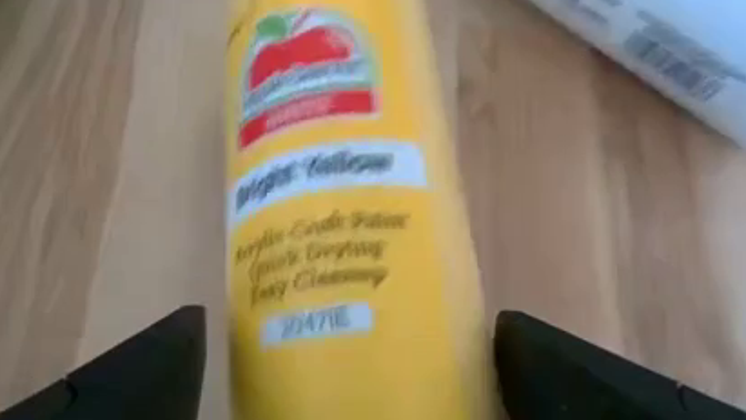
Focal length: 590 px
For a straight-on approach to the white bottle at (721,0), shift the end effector four inches to the right and two inches up.
